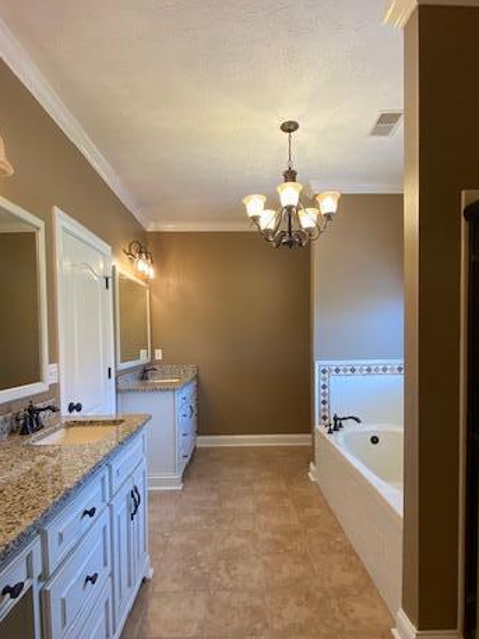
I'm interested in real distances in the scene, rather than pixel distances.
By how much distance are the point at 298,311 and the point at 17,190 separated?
136 inches

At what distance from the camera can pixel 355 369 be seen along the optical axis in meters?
3.63

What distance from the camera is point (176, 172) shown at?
11.2ft

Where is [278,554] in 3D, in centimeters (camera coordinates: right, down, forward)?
(24, 145, 230)

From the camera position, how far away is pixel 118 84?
7.23 feet

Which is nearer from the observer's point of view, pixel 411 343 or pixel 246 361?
pixel 411 343

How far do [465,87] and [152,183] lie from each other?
2.63 meters

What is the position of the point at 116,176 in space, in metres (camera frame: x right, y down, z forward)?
(-1.03, -1.18, 3.42)

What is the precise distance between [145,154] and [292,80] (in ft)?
4.29

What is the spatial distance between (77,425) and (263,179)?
2.56 metres

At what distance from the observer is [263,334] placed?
482 cm

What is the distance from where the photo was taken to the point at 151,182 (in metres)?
3.61

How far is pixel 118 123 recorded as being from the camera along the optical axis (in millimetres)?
2597

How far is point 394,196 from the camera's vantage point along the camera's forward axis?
12.2ft

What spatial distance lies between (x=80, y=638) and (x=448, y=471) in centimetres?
147

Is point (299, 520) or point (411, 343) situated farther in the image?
point (299, 520)

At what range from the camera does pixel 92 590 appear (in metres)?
1.31

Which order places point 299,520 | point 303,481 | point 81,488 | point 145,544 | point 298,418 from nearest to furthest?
1. point 81,488
2. point 145,544
3. point 299,520
4. point 303,481
5. point 298,418

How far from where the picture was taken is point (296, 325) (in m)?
4.85

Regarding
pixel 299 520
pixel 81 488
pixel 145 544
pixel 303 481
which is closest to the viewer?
pixel 81 488

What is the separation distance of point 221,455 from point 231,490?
3.40 feet

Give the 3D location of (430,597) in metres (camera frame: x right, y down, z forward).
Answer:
(0.78, 1.14, 1.50)

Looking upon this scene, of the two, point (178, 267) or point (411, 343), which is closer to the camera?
point (411, 343)
